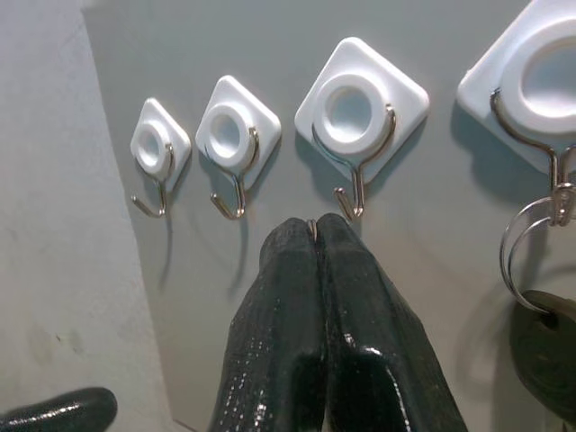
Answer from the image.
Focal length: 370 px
> Is point [539, 97] farther from the camera than point [48, 258], or is it the other way around?
Point [48, 258].
> So how far away from us is the black-headed key at pixel [544, 325] in this picture? Roughly is fine.
Around 0.11 m.
> Along the viewing direction, how far away is point [132, 101]? Roughly is fine.
Around 0.22 m.
